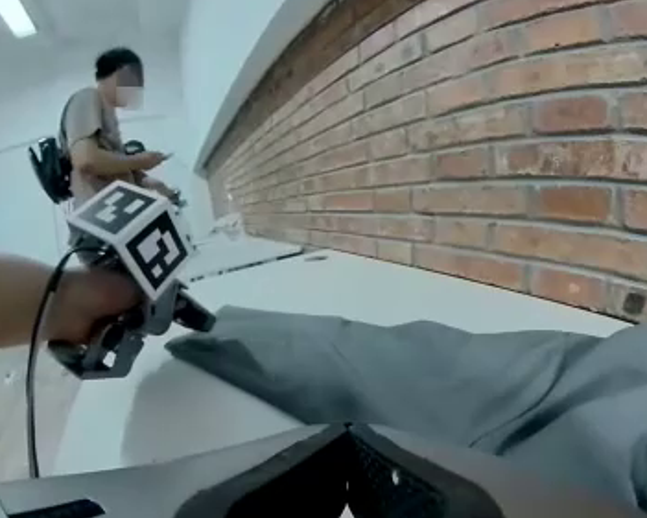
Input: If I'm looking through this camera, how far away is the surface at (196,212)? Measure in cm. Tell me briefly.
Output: The surface at (196,212) lies at roughly 300.2 cm from the camera.
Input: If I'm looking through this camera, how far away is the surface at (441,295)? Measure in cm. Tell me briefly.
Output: The surface at (441,295) lies at roughly 41.9 cm from the camera.
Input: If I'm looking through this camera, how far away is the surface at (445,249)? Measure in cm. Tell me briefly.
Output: The surface at (445,249) lies at roughly 50.1 cm from the camera.
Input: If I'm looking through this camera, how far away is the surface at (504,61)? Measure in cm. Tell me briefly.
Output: The surface at (504,61) lies at roughly 32.6 cm from the camera.
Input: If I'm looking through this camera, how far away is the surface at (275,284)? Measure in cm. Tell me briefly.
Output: The surface at (275,284) lies at roughly 60.1 cm from the camera.
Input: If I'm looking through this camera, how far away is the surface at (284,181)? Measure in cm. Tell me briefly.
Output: The surface at (284,181) lies at roughly 110.4 cm from the camera.
